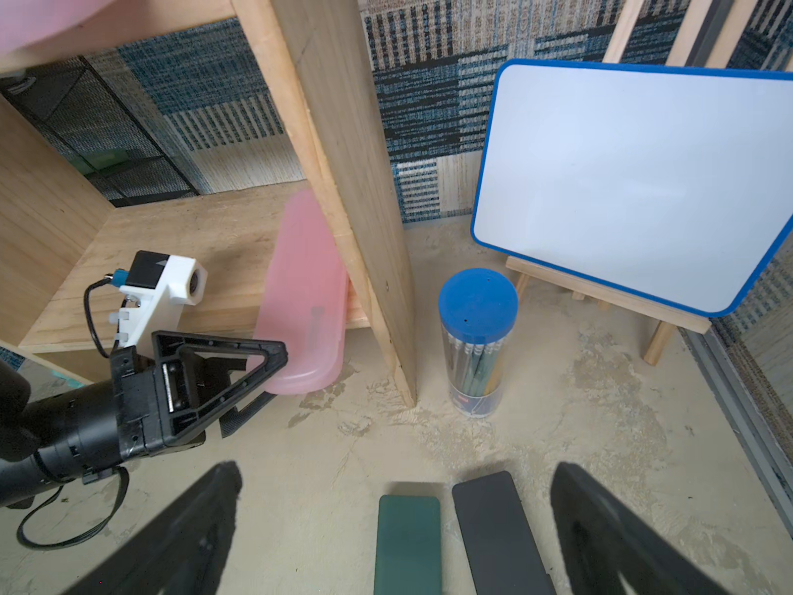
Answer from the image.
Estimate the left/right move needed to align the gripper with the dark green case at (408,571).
Right by 0.013 m
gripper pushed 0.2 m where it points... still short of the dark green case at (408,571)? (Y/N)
N
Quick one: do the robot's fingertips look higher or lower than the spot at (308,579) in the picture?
Higher
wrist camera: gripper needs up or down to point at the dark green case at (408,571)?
Down
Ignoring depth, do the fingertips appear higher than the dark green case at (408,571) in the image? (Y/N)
Y
